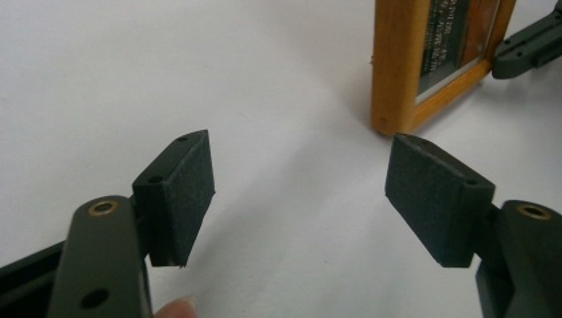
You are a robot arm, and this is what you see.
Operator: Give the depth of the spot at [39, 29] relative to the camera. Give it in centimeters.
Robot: Roughly 17.6 cm.
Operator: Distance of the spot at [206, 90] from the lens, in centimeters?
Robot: Roughly 17.0 cm.
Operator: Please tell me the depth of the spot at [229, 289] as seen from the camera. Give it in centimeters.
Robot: Roughly 11.3 cm.
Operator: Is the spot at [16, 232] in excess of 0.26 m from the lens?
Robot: No.
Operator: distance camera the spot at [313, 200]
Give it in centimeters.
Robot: Roughly 14.1 cm.
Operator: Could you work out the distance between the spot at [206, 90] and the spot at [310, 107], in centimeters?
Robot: Roughly 6.3 cm.
